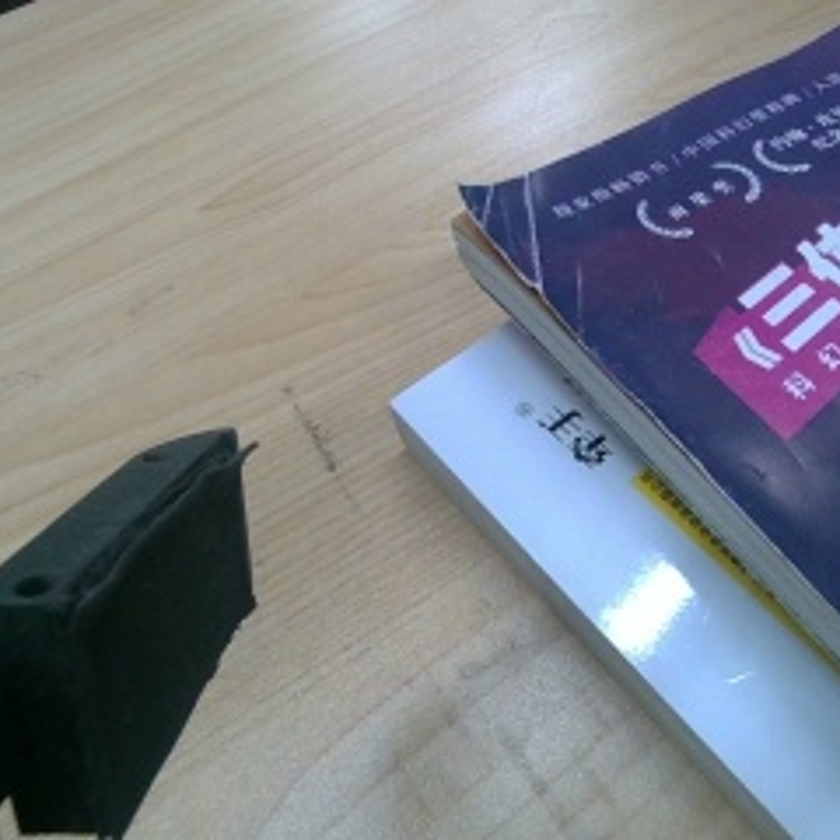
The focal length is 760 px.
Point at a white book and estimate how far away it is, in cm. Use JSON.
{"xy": [810, 754], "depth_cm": 11.6}
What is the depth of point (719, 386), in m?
0.135
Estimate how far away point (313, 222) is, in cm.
22.4
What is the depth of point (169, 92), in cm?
27.1
